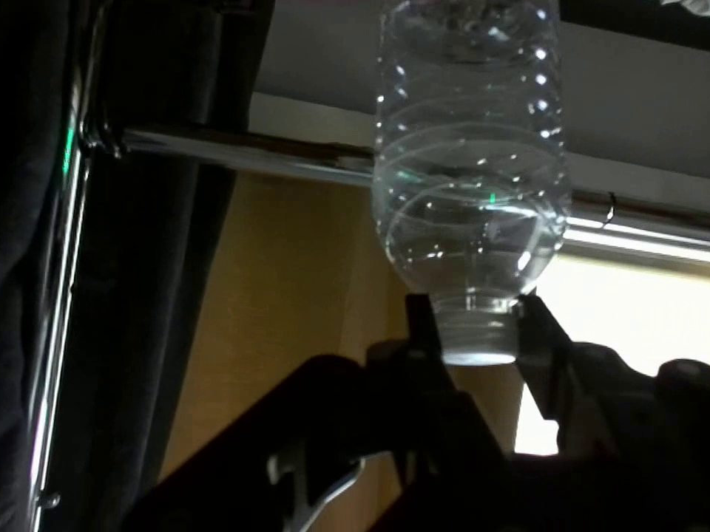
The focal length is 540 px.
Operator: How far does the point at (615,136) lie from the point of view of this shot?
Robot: roughly 114.4 centimeters
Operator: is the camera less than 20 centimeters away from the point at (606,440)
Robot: yes
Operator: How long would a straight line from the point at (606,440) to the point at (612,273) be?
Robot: roughly 113.0 centimeters
